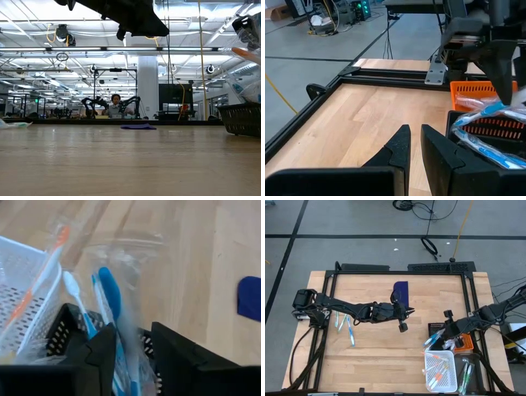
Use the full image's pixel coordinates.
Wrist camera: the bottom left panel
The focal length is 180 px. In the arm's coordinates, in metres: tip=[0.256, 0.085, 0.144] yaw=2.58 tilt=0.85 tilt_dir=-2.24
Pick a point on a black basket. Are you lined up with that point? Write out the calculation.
Black basket: pixel (64, 333)
Spot straight below the gripper: (110, 361)
Error right in the image: about -0.062 m
Error up in the image: about 0.029 m
Image right, in the arm's axes = (cos(yaw), sin(yaw)) = (cos(2.58), sin(2.58)) = (-0.846, 0.533)
Image up, in the arm's axes = (-sin(yaw), cos(yaw)) = (-0.533, -0.846)
Move = error right * image right + error up * image up = -0.062 * (-0.846, 0.533) + 0.029 * (-0.533, -0.846) = (0.037, -0.058) m
Target = tip + move = (0.256, 0.085) + (0.037, -0.058) = (0.293, 0.027) m
Distance to move = sqrt(0.037^2 + (-0.058)^2) = 0.069 m
Lined up (within 0.02 m)? 0.069 >= 0.02, so no
